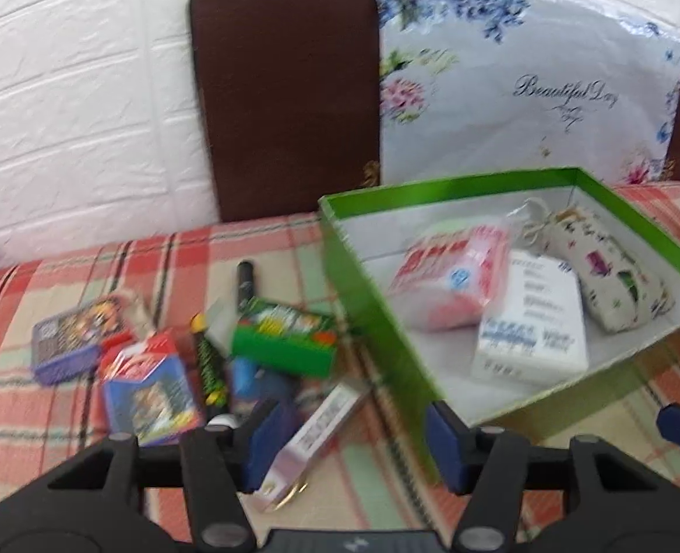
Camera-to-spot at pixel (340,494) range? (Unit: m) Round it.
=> Maybe 0.21m.
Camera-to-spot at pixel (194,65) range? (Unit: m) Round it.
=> Maybe 0.34m.
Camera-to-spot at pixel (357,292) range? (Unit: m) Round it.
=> Maybe 0.27m.
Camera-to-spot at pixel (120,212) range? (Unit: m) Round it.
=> Maybe 0.41m.
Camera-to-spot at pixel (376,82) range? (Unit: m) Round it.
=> Maybe 0.38m.
